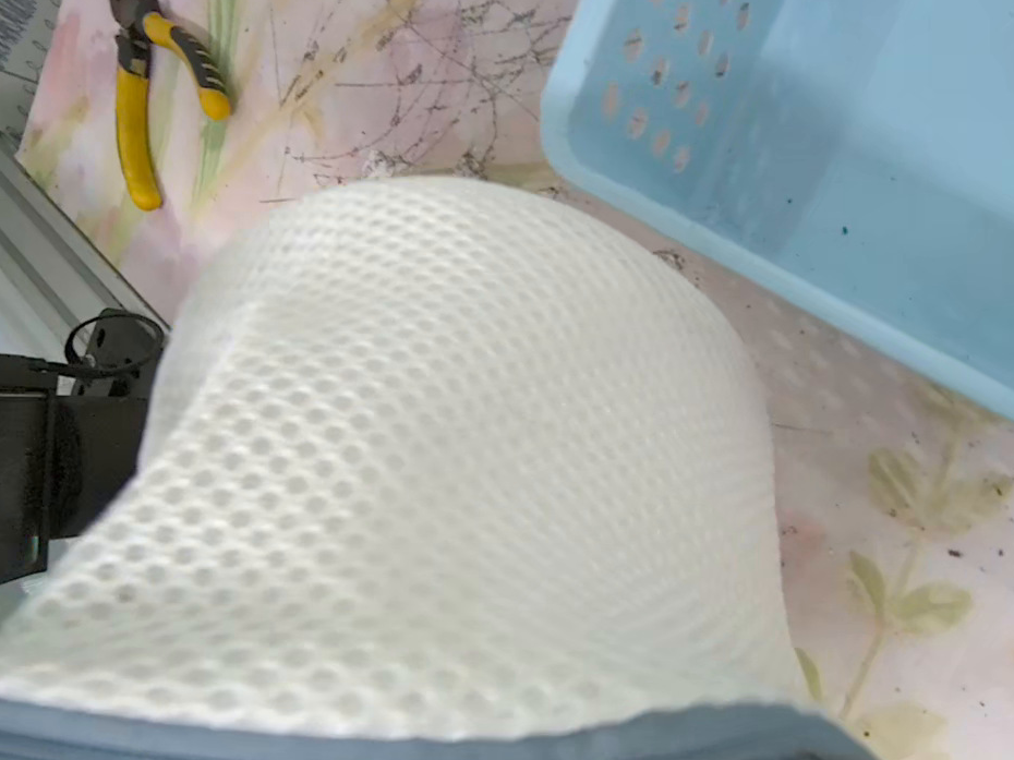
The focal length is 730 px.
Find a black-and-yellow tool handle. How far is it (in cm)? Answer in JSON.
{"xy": [134, 55], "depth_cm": 40.8}
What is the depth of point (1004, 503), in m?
0.221
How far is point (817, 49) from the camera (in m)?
0.245
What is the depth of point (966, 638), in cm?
22.6
